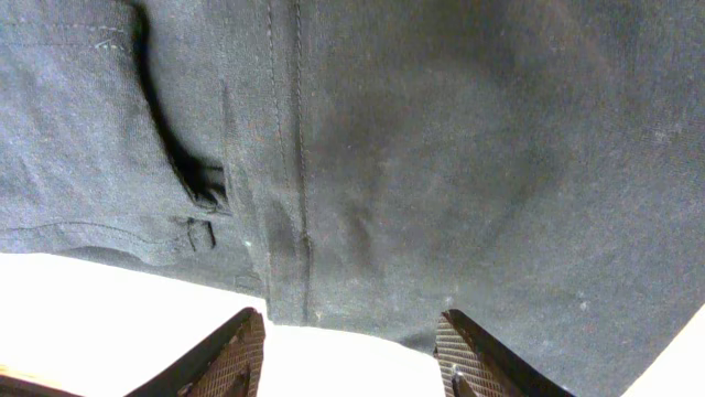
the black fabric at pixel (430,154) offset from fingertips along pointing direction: 0.062 m
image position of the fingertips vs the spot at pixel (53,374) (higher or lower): Higher
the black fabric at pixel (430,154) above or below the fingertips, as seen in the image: Above
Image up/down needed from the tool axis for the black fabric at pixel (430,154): Up
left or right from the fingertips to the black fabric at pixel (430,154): Right
